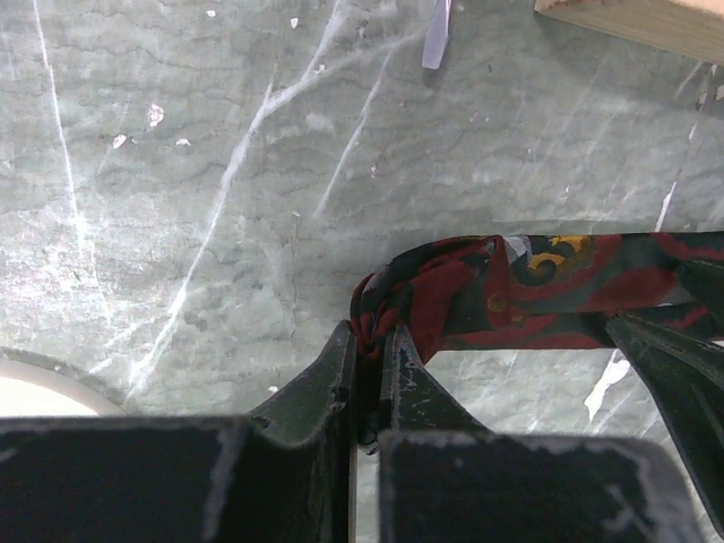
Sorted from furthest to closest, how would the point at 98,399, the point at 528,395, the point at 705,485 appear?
the point at 528,395 → the point at 98,399 → the point at 705,485

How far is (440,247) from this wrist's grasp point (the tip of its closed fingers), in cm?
3.9

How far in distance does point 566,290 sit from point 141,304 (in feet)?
0.502

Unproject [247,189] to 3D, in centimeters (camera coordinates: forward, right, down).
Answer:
(16.0, -3.6, -2.6)

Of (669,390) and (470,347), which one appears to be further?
(470,347)

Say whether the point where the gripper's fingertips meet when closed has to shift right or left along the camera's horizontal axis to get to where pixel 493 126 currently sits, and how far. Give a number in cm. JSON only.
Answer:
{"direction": "right", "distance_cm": 4.1}

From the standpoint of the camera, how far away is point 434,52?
155 mm

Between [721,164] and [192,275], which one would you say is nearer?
[192,275]

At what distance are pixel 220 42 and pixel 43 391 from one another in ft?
0.409

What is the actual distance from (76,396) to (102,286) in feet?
0.129

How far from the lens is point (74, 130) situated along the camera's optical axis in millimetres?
146

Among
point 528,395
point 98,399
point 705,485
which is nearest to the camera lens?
point 705,485

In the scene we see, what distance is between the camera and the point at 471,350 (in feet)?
0.651

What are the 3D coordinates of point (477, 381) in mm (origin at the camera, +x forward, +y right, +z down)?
(205, 50, 47)

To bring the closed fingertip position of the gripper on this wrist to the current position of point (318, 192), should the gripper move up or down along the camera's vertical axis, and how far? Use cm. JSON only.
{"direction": "up", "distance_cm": 4.5}

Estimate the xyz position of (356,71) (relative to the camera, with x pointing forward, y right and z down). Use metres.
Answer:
(0.153, -0.001, -0.062)

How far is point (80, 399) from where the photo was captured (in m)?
0.169

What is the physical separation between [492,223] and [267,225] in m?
0.082

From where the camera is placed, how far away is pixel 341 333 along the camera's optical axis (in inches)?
5.06

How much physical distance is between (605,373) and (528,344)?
54 mm

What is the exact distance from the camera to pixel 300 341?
7.18 inches

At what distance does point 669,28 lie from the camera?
137 mm

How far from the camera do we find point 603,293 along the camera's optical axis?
188mm

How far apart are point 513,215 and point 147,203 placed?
12.5 centimetres

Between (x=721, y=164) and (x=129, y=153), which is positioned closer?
(x=129, y=153)

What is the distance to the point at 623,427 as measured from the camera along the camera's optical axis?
0.232 meters

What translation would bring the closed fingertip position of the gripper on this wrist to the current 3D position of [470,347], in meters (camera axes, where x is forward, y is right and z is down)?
(0.033, 0.036, 0.011)
